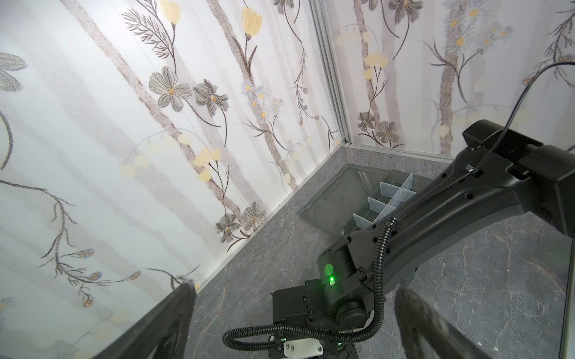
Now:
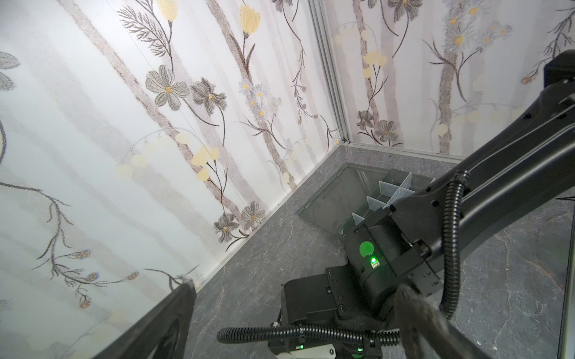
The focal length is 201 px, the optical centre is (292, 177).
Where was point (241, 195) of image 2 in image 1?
[242, 196]
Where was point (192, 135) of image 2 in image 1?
[195, 136]
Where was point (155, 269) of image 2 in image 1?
[157, 269]
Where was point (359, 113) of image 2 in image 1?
[360, 114]
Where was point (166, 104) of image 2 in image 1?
[169, 105]
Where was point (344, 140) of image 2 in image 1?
[345, 141]
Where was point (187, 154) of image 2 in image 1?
[189, 155]
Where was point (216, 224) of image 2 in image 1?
[218, 225]
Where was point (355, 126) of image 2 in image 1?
[356, 127]
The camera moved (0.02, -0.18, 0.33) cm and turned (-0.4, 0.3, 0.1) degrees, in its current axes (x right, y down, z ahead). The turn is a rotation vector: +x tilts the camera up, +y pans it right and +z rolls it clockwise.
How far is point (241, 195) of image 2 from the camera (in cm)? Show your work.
In image 1: (242, 196)
Lens distortion: small
Without the rotation = (242, 196) rotated by (0.4, -0.3, -0.1) degrees = (241, 195)
Parallax in x = 241 - 241 = 0 px, too small to triangulate
Depth by eye ≈ 71.5 cm
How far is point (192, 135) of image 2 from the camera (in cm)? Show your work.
In image 1: (195, 136)
Lens distortion: small
Without the rotation = (195, 136) rotated by (0.4, -0.3, -0.1) degrees = (193, 135)
Parallax in x = 193 - 192 = 1 px, too small to triangulate
Depth by eye ≈ 57.7 cm
